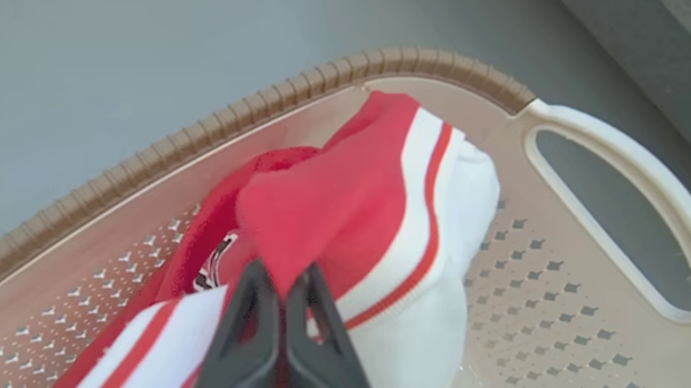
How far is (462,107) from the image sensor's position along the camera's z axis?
9.23 inches

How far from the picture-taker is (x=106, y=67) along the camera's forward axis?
1.126 feet

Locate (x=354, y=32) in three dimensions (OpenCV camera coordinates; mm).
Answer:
(5, -113, 402)

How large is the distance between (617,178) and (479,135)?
0.21 metres

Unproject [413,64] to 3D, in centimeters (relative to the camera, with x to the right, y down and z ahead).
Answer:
(2.5, -5.0, 22.3)

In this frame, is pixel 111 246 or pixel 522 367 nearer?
pixel 111 246

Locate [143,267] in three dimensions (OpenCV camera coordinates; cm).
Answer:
(-8.5, 3.0, 22.0)

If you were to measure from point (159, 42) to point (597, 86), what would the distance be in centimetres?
31.5

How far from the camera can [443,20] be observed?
426 mm

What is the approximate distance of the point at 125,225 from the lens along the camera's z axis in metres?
0.19

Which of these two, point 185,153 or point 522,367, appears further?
point 522,367

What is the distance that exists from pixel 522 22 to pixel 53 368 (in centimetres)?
39.6

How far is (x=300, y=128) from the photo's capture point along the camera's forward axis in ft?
0.72

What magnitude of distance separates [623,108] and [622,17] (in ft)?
0.30

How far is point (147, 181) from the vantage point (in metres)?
0.18

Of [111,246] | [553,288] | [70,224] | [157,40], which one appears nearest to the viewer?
[70,224]

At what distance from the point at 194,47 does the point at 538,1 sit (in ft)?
0.87

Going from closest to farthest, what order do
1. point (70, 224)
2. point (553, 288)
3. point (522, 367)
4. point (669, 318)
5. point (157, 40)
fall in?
point (70, 224) → point (669, 318) → point (553, 288) → point (522, 367) → point (157, 40)

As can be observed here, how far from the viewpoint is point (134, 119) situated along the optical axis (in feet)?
1.10

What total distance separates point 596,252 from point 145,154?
181mm

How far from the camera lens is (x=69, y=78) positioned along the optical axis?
1.094ft

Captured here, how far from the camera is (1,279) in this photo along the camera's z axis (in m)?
0.16

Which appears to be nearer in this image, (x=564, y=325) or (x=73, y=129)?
(x=564, y=325)
